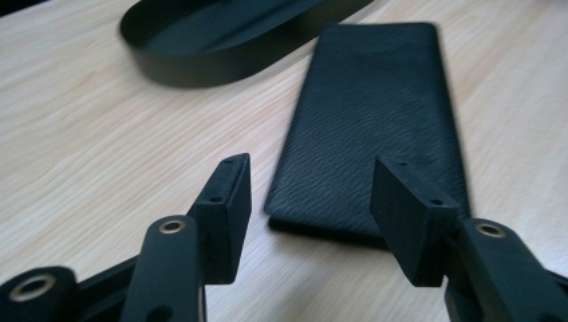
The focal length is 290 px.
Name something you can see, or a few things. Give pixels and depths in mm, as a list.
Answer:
- black wallet (375, 128): 170 mm

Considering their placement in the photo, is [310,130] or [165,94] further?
[165,94]

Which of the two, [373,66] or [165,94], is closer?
[373,66]

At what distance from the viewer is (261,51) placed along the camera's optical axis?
230 millimetres

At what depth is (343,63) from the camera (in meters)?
0.212

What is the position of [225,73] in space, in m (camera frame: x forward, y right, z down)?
(0.227, -0.046, -0.069)

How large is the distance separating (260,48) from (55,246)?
185 millimetres

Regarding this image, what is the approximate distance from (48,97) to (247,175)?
252 millimetres

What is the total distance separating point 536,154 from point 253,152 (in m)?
0.164

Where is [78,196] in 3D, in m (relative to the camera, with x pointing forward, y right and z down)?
(0.177, -0.126, 0.022)

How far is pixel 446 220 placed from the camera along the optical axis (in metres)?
0.068

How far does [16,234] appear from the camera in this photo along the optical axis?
16.4 centimetres

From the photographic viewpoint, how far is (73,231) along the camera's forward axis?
161 mm

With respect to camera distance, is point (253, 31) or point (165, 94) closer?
point (165, 94)

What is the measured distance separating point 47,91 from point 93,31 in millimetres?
110

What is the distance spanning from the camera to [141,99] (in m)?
0.233

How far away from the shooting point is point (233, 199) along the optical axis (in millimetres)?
76

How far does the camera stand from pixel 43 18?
36.0 centimetres
